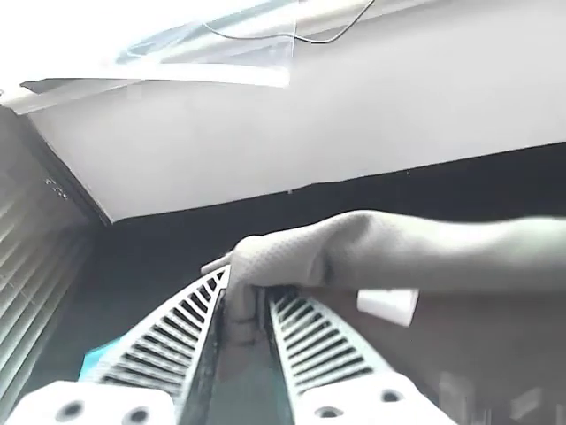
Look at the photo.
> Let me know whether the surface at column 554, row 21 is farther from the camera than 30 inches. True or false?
false
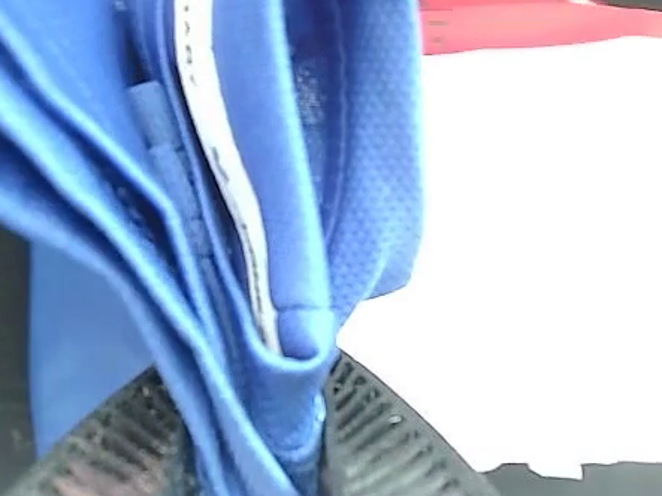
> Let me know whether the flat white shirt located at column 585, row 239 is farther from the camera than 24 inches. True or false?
false
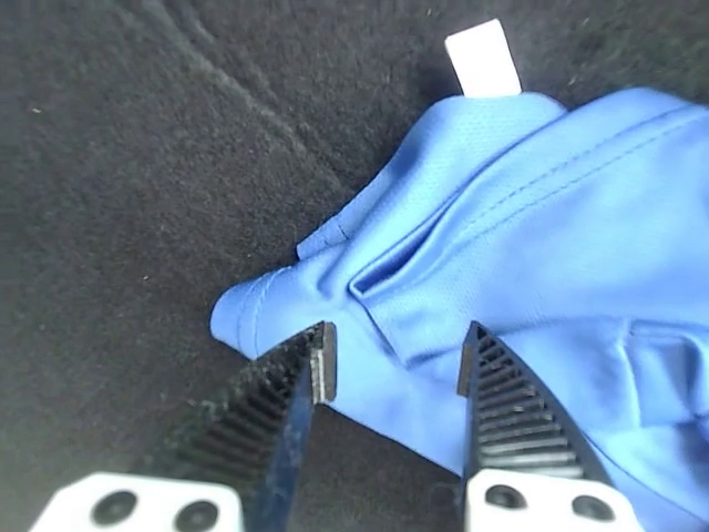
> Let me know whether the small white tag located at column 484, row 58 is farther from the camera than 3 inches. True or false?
true
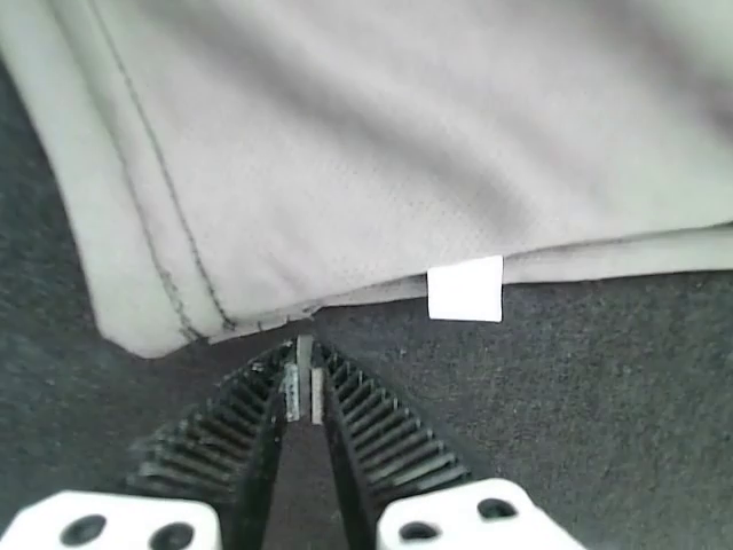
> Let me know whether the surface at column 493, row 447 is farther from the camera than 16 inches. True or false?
false
